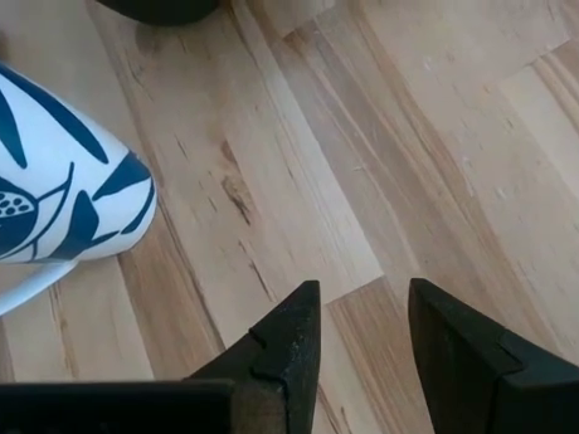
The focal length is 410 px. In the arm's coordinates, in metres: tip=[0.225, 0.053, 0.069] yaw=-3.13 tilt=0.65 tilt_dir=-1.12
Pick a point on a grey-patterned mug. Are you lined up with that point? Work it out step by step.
Grey-patterned mug: pixel (37, 189)
Spot straight below the gripper: (407, 305)
Gap right in the image ≈ -0.126 m
Gap up in the image ≈ 0.041 m
Image right, in the arm's axes = (cos(yaw), sin(yaw)) = (cos(-3.13), sin(-3.13)) = (-1.000, -0.012)
Image up, in the arm's axes = (-sin(yaw), cos(yaw)) = (0.012, -1.000)
Move = gap right × image right + gap up × image up = -0.126 × (-1.000, -0.012) + 0.041 × (0.012, -1.000) = (0.126, -0.039) m
New position = tip + move = (0.225, 0.053) + (0.126, -0.039) = (0.351, 0.014) m
Distance to move = √(0.126² + (-0.039)²) = 0.132 m
Lined up (within 0.02 m)? 0.132 ≥ 0.02, so no
